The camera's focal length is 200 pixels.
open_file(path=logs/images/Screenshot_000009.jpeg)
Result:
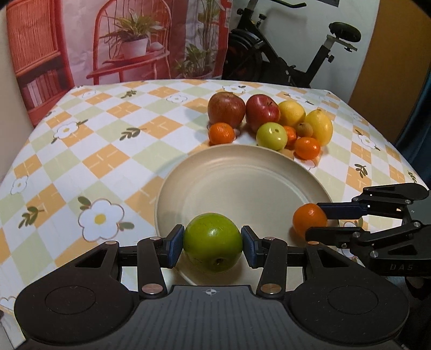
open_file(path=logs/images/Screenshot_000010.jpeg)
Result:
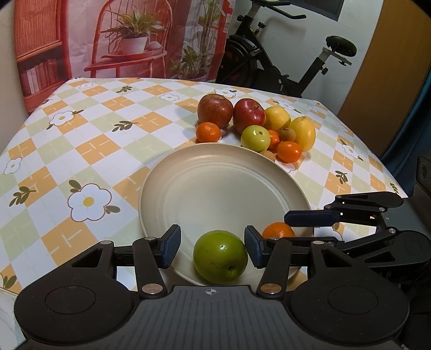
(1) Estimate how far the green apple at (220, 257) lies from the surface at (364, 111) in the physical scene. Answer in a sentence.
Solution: That's roughly 97.9 centimeters.
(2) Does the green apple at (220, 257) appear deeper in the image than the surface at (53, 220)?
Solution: No
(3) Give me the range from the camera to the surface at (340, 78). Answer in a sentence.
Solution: That's 107.7 centimeters.
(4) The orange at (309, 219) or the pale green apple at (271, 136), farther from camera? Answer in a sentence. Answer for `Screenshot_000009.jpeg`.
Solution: The pale green apple is more distant.
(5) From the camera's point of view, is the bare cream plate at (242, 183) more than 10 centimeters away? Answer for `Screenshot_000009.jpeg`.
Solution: Yes
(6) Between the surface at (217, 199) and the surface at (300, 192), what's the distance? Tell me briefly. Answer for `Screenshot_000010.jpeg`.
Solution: roughly 10.6 centimeters
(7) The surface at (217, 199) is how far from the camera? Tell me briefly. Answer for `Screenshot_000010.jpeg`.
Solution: Looks like 23.2 centimeters.
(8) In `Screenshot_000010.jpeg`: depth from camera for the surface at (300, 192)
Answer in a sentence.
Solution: It's about 23.9 centimeters away.
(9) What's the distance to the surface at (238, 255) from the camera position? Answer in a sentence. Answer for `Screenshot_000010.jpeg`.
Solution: It's roughly 13.9 centimeters from the lens.
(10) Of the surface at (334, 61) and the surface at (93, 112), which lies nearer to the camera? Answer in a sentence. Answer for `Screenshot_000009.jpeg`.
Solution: The surface at (93, 112) is nearer the lens.
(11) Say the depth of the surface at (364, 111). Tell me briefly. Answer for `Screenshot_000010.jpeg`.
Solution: Close to 69.9 centimeters.
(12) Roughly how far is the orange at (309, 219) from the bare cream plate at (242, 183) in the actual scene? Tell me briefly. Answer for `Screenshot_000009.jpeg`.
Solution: Straight line: 9.3 centimeters.
